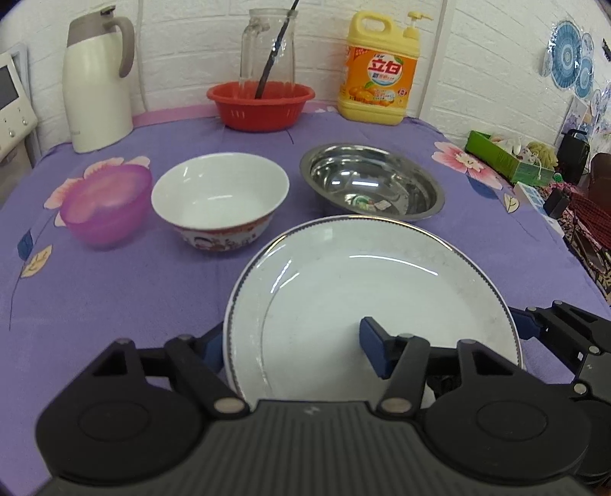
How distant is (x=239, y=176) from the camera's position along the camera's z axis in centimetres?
25.4

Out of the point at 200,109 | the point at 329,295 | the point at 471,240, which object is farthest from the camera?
the point at 200,109

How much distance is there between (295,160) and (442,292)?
0.261m

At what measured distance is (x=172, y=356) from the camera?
80 millimetres

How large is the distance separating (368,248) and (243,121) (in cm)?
32.5

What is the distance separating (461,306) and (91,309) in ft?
0.896

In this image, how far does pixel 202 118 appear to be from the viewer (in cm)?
46.5

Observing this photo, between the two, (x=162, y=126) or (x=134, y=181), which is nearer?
(x=134, y=181)

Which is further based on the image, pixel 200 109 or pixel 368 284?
pixel 200 109

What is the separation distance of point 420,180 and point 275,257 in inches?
7.86

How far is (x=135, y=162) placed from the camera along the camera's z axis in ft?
1.070

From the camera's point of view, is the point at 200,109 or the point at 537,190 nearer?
the point at 200,109

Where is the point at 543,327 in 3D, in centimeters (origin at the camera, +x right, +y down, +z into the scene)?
(15.0, 4.9, 13.8)

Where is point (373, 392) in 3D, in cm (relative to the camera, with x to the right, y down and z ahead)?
(3.1, 7.3, 13.6)

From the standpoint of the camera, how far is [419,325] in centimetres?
17.0

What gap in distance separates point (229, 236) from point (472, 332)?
17.5 cm

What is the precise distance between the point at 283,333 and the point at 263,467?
111 millimetres

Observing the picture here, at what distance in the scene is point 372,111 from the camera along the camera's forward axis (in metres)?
0.507

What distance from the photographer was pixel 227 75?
1.563 feet

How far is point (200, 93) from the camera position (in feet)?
1.584

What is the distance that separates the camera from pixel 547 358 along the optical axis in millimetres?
181

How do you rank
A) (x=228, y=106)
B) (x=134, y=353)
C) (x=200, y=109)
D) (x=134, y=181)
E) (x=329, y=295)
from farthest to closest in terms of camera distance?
(x=200, y=109), (x=228, y=106), (x=134, y=181), (x=329, y=295), (x=134, y=353)

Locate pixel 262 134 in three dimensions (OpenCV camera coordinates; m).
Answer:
(-0.084, -0.189, 0.419)
